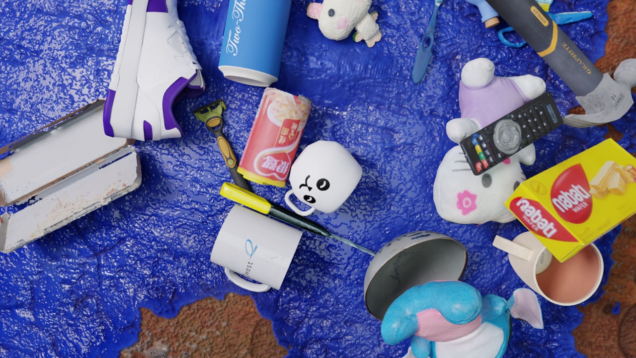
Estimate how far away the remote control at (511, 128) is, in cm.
54.4
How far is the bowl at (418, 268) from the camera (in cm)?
60.3
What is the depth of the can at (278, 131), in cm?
60.8
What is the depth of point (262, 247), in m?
0.58
